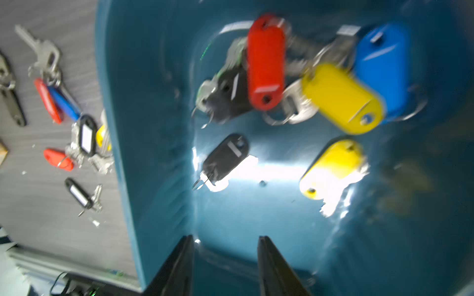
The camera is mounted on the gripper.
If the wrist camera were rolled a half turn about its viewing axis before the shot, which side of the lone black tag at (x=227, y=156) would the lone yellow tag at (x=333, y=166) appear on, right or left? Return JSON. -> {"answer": "left"}
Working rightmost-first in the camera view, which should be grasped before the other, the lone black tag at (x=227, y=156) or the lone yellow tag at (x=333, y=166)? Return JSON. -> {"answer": "the lone yellow tag"}
